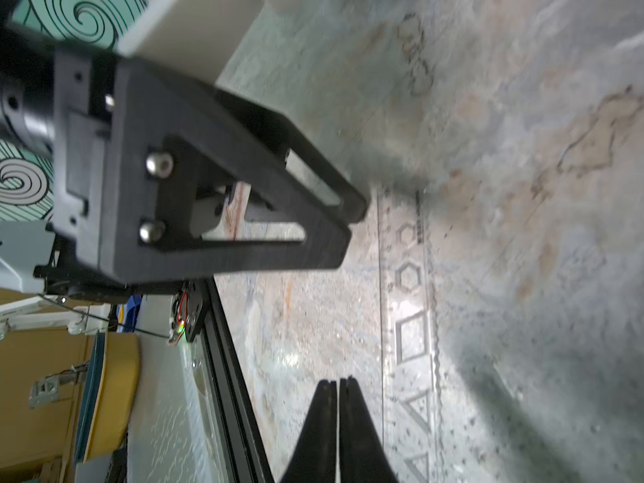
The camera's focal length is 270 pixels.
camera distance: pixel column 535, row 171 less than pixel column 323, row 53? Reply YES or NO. YES
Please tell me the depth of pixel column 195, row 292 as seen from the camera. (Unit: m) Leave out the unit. 0.360
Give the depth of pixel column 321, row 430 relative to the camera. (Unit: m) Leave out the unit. 0.071
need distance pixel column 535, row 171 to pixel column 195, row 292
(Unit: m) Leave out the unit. 0.368
